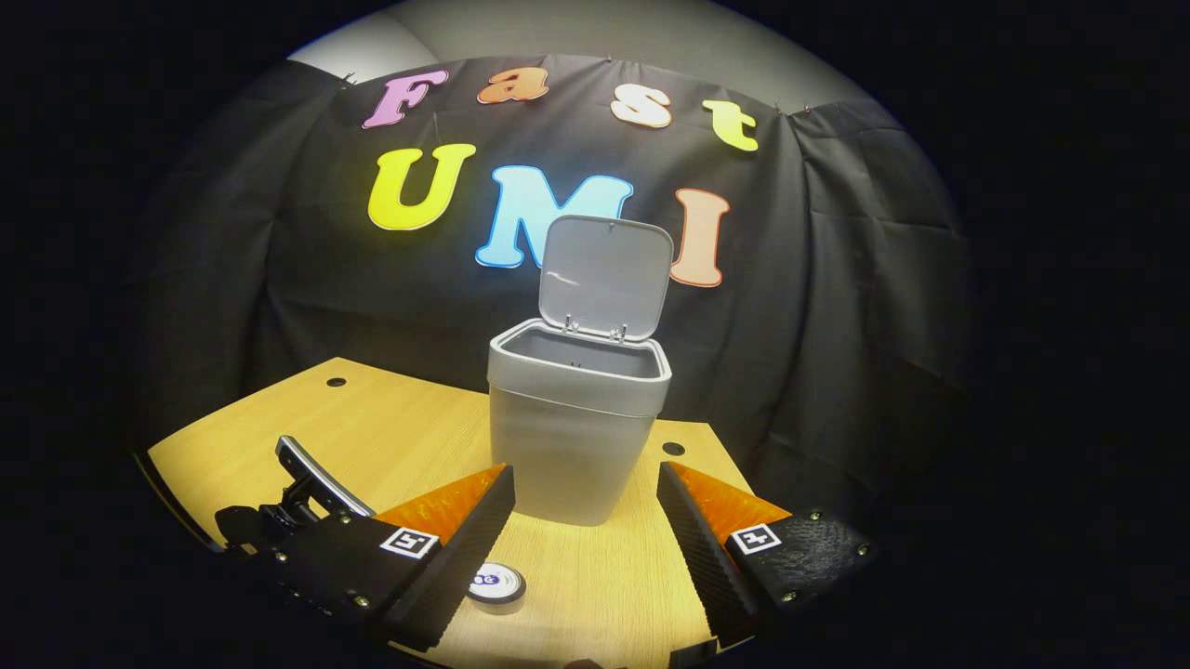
Camera-wise, the lid at pixel <609, 254> or the grey bin, which is closer? Reply in plain English.
=> Of the lid at pixel <609, 254> and the grey bin, nearest the camera position is the grey bin.
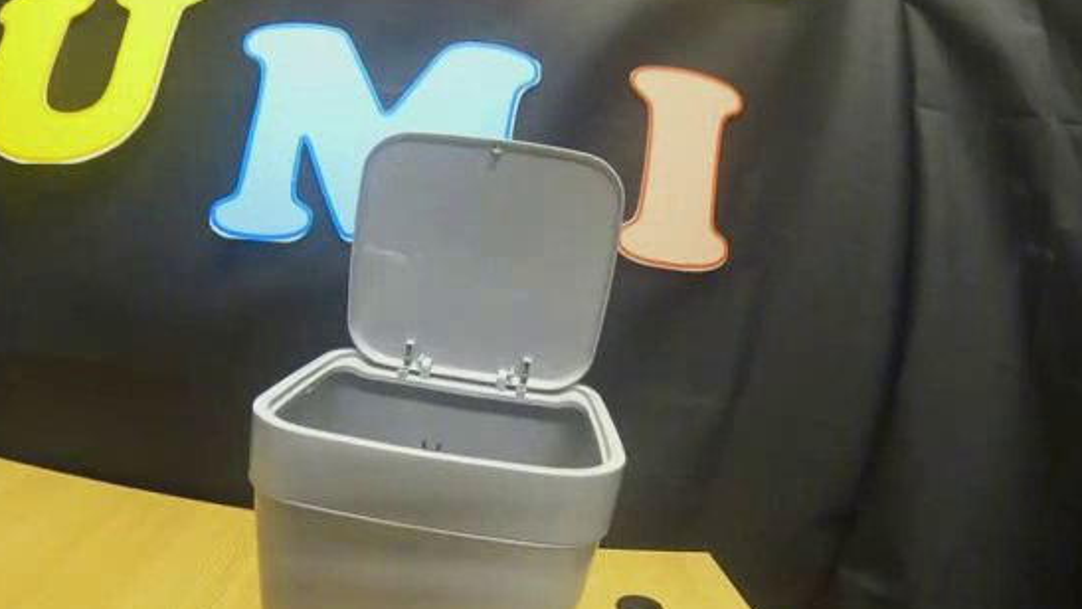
Camera-wise, the grey bin or the lid at pixel <481, 212>, which is closer? Reply in plain English.
=> Of the grey bin and the lid at pixel <481, 212>, nearest the camera position is the grey bin.
